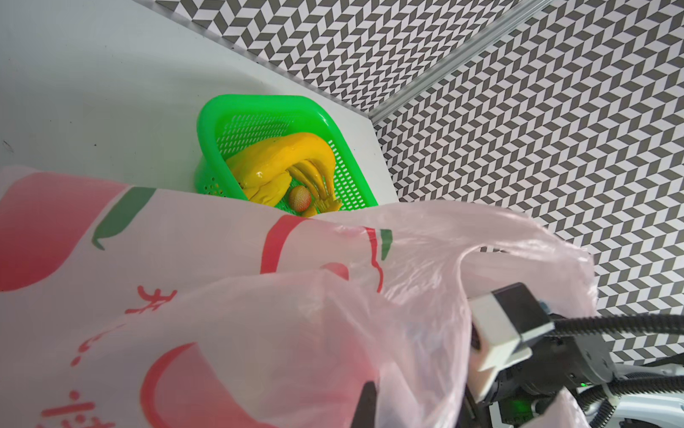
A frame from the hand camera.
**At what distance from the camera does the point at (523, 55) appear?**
I'd say 692 mm.

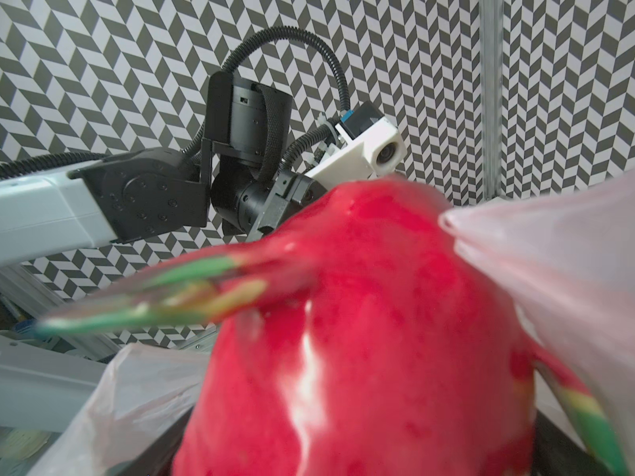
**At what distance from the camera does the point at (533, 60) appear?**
I'd say 486 mm.

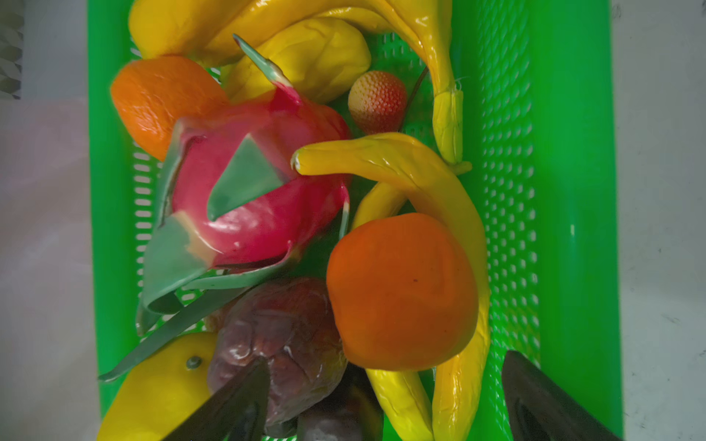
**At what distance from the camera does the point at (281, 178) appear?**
I'd say 118 mm.

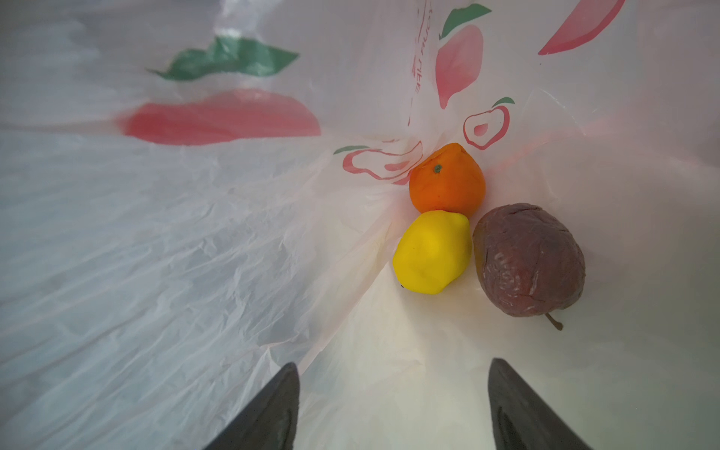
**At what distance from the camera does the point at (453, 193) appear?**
I'd say 229 mm.

